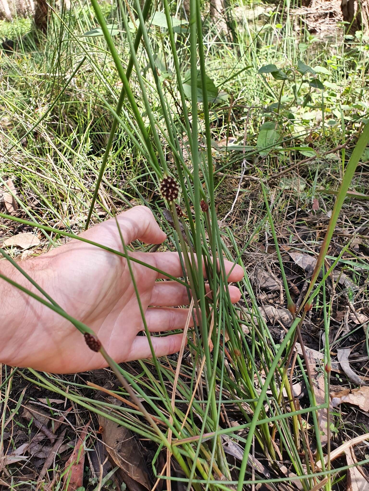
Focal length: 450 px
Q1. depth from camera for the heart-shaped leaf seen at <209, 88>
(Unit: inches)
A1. That's 32.2 inches.

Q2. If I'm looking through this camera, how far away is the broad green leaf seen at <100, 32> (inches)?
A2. Maybe 33.2 inches.

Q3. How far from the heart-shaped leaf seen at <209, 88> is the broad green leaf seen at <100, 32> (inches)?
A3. I'd say 9.3 inches.

